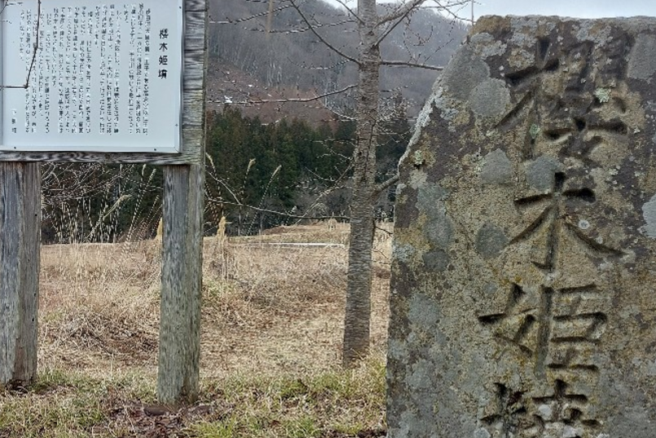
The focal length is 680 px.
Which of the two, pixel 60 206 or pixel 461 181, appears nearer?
pixel 461 181

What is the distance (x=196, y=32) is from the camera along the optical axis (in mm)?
3666

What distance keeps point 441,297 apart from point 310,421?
1454 mm

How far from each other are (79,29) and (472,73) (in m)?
2.51

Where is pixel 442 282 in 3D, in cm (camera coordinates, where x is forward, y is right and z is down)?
(229, 38, 21)

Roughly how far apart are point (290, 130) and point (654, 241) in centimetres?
2088

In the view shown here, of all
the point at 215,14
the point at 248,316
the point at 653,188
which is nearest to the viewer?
the point at 653,188

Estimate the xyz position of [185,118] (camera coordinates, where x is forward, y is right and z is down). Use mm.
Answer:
(3645, -763, -533)

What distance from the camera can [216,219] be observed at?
8979mm

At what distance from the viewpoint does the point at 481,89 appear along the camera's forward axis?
2259mm

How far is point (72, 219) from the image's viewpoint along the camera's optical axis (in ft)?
21.4

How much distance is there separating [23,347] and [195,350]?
1.19 metres

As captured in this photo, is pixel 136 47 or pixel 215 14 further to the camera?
pixel 215 14

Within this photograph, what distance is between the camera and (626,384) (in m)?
2.14

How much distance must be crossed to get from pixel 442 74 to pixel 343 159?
3809 millimetres

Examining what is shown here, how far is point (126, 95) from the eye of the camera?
3730 mm

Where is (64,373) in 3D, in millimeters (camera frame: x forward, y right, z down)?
(4513, -1787, 1050)

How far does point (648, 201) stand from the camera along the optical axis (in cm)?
211

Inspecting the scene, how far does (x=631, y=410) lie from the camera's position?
2.14 meters

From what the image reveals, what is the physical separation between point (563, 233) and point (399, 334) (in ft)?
2.06

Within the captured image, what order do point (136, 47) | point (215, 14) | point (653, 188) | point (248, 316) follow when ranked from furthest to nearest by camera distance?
point (248, 316) > point (215, 14) > point (136, 47) > point (653, 188)

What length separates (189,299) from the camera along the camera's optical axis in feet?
12.2

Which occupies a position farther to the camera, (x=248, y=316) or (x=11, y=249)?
(x=248, y=316)
